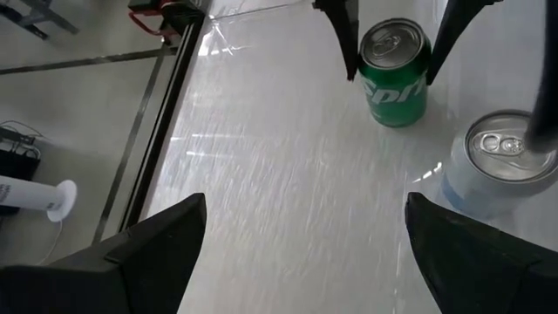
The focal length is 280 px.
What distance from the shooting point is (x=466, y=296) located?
7.4cm

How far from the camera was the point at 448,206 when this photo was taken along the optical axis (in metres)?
0.304

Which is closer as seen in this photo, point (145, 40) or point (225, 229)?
point (225, 229)

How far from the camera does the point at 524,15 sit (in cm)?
33.5

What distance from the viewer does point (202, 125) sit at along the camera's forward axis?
495 mm

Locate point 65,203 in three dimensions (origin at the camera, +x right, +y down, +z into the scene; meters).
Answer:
(-1.653, 0.340, 2.148)

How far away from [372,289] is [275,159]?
0.208 m

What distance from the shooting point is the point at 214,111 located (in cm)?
49.4

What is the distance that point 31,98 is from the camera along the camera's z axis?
302.4 cm

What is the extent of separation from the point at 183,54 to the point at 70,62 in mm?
3217

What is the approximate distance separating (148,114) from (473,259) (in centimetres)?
231.2

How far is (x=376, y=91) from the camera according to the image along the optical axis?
0.894 ft

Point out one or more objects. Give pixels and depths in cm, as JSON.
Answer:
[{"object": "upright green can", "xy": [394, 73], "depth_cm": 24.6}]

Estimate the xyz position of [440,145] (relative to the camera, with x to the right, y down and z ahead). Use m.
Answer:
(0.187, -0.017, 0.328)

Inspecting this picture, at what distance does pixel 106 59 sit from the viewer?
2.640 m

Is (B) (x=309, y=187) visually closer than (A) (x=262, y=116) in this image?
Yes

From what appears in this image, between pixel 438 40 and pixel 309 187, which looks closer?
pixel 438 40

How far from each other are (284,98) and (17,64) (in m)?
4.609
